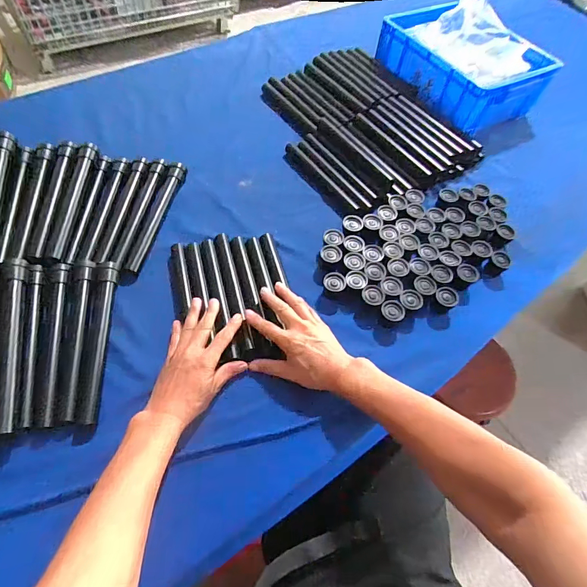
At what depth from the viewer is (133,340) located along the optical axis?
53.5cm

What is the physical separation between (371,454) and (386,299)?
0.788 feet

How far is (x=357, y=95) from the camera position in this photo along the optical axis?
83.2cm

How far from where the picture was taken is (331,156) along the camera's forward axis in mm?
741

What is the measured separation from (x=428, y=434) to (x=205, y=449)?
0.912 ft

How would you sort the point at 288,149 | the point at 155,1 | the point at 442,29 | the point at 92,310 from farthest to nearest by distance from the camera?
1. the point at 155,1
2. the point at 442,29
3. the point at 288,149
4. the point at 92,310

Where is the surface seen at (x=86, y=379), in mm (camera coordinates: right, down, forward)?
(-278, 115, 495)

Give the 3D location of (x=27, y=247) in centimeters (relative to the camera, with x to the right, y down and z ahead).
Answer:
(-40.9, -7.1, 56.4)

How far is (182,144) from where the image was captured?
0.79 metres

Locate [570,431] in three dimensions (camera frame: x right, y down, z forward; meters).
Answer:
(0.890, 0.444, 1.219)

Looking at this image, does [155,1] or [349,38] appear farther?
[155,1]

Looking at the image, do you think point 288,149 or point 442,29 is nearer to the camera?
point 288,149

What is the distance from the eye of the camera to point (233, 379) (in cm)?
52.2

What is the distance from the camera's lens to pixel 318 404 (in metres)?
0.51

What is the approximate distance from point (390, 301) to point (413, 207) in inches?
8.04

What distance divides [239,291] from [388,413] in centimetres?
28.2

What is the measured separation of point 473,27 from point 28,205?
39.81 inches

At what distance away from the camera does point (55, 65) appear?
1900 mm

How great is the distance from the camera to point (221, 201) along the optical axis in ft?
2.30

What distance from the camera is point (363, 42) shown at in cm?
91.6

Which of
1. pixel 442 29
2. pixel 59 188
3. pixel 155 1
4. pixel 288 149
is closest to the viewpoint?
pixel 59 188

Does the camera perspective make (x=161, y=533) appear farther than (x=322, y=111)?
No

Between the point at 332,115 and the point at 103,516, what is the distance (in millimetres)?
801
